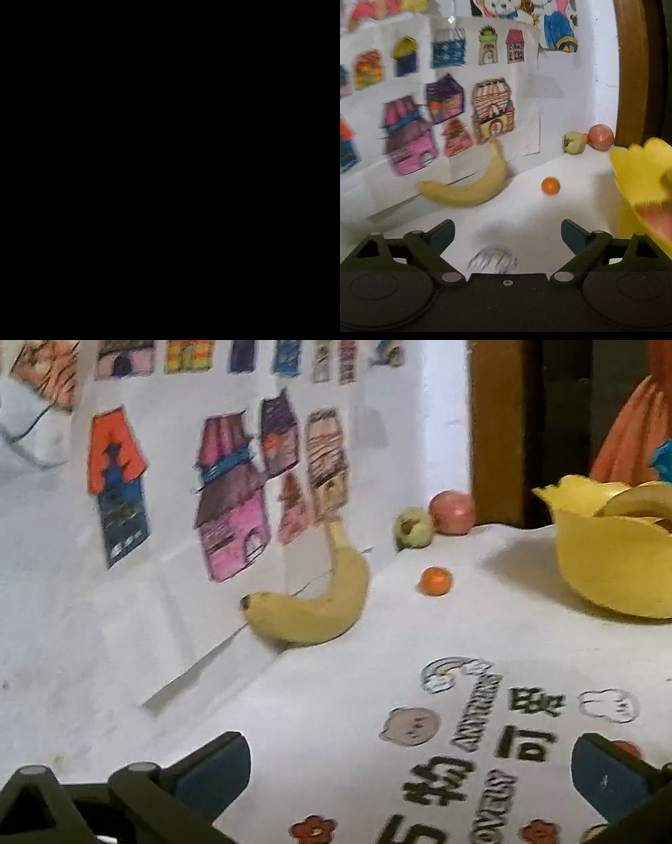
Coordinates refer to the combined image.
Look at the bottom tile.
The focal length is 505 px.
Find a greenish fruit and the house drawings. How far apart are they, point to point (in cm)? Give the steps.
Greenish fruit: pixel (412, 528), depth ≈ 61.7 cm
House drawings: pixel (217, 463), depth ≈ 30.2 cm
Gap across the image ≈ 12.9 cm
Depth gap = 61.7 − 30.2 = 31.5 cm
Total distance = √(gap across the image² + depth gap²) = √(12.9² + 31.5²) = 34.0 cm
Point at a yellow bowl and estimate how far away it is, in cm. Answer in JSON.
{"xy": [645, 572], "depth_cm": 37.5}
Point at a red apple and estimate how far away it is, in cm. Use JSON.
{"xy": [452, 511], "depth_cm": 66.4}
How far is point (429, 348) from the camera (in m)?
0.657
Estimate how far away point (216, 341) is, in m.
0.269
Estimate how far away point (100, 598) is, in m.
0.224
